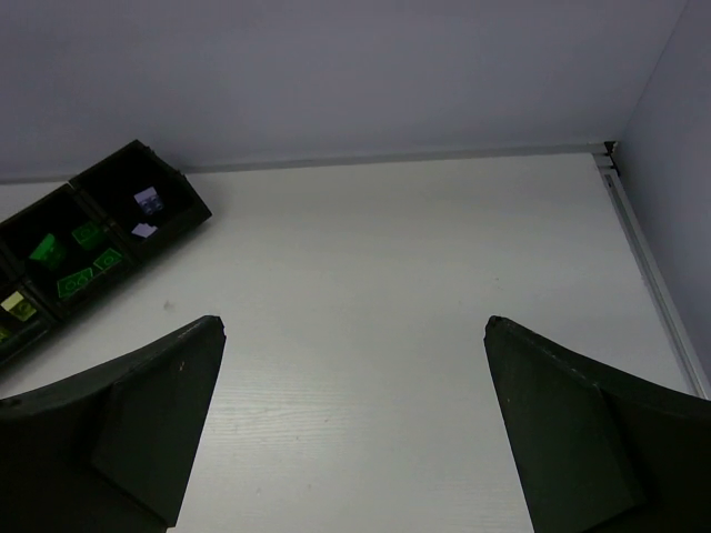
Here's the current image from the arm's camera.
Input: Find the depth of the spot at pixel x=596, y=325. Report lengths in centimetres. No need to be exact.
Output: about 51 cm
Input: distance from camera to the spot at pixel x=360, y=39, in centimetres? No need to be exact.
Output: about 57 cm
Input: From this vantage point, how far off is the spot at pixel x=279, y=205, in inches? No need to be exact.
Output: about 26 in
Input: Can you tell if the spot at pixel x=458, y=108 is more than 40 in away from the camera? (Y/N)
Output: N
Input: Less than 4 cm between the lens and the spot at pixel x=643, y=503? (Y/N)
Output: N
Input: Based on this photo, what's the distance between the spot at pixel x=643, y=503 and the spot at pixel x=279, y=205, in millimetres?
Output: about 637 mm
